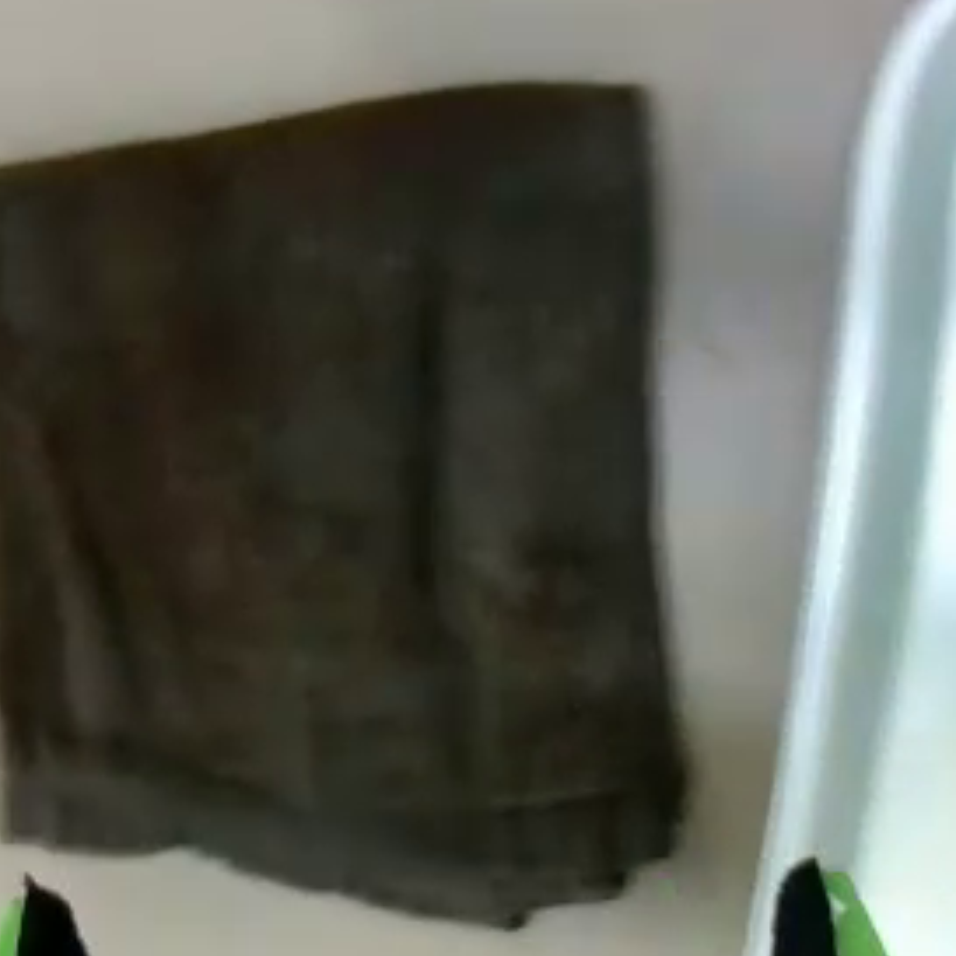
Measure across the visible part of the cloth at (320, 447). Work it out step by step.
Actual size: about 16.6 cm
Edges: (303, 117), (343, 890)
Size in the image = sqrt((343 - 303)^2 + (890 - 117)^2) = 774 px
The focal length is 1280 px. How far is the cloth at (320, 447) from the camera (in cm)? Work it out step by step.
Distance = focal length * actual size / size in the image = 1280 * 16.6 / 774 = 27.5 cm
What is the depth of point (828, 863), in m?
0.220
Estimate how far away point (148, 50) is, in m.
0.282
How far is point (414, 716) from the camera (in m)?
0.256
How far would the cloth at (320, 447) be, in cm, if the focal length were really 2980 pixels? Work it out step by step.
Distance = focal length * actual size / size in the image = 2980 * 16.6 / 774 = 63.9 cm
